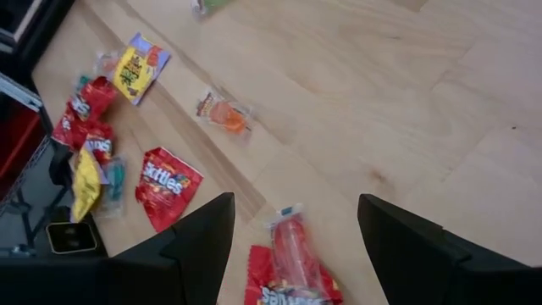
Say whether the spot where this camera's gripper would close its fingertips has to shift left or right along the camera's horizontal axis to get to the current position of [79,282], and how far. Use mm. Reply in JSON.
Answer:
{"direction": "left", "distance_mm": 35}

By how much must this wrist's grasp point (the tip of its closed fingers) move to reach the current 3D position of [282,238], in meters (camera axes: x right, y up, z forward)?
(-0.002, -0.044, 0.095)

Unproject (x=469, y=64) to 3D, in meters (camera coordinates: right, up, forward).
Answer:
(0.132, 0.060, 0.180)

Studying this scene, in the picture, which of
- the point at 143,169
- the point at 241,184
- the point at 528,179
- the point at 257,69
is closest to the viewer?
the point at 528,179

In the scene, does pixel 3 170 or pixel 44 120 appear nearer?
pixel 44 120

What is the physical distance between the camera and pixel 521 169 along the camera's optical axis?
0.511 feet

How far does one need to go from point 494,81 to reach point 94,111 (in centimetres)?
41.2

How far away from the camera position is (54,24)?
50.6 cm

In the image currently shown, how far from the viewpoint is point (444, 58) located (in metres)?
0.188

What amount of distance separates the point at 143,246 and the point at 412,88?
0.647 ft

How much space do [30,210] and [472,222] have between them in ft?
8.976

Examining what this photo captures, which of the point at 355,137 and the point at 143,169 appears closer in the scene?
the point at 355,137

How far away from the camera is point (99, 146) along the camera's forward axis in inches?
13.77

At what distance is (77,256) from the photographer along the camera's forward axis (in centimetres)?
28.6

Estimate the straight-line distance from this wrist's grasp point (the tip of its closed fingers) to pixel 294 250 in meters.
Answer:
0.101

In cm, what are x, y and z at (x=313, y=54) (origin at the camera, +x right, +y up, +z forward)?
(3.7, 8.7, 24.0)

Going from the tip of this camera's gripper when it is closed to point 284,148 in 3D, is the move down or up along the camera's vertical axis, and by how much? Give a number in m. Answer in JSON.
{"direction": "up", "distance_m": 0.023}

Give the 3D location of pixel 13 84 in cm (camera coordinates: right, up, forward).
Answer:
(-44.5, 12.1, 46.8)

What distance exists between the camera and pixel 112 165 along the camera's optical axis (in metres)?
0.327

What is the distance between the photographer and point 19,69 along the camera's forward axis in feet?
1.683

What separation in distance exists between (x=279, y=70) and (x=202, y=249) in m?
0.212

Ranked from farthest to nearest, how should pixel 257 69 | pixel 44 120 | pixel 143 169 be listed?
pixel 44 120
pixel 143 169
pixel 257 69

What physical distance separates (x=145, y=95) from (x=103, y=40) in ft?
0.549

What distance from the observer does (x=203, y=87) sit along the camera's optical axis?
0.971 ft

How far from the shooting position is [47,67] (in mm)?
502

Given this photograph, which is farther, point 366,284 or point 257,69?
point 257,69

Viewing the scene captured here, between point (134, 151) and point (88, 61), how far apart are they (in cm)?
21.7
